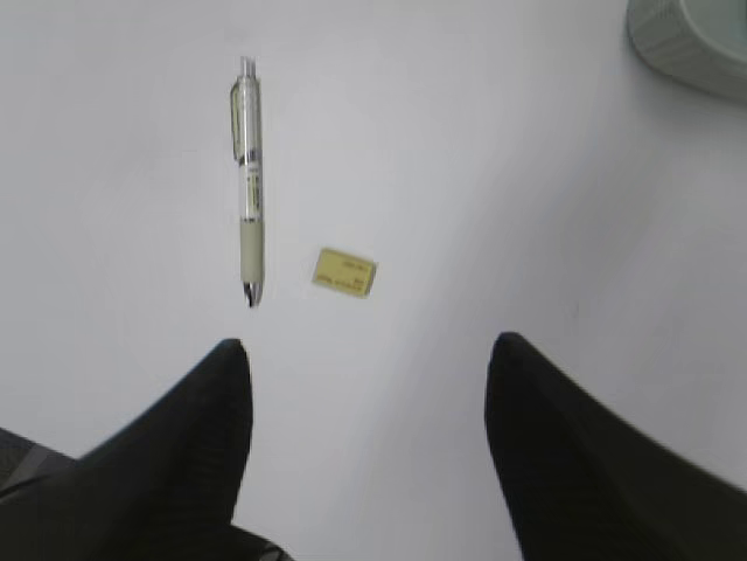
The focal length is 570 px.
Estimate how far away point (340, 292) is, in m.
0.343
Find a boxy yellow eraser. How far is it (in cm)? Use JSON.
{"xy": [346, 274], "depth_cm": 33.0}
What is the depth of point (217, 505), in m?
0.099
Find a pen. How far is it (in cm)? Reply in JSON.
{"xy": [245, 92], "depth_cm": 32.0}
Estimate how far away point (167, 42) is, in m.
0.327
